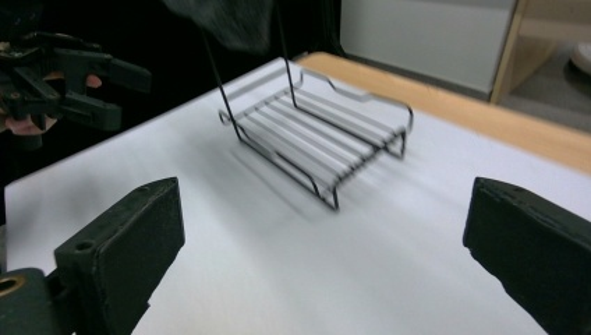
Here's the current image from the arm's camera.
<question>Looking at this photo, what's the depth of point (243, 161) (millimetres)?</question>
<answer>Approximately 399mm</answer>
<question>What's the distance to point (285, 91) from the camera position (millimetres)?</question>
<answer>Approximately 524mm</answer>
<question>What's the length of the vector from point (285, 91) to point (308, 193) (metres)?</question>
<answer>Approximately 0.248m</answer>
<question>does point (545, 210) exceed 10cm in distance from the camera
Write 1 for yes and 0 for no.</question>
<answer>0</answer>
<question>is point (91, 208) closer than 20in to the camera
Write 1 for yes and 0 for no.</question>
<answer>1</answer>
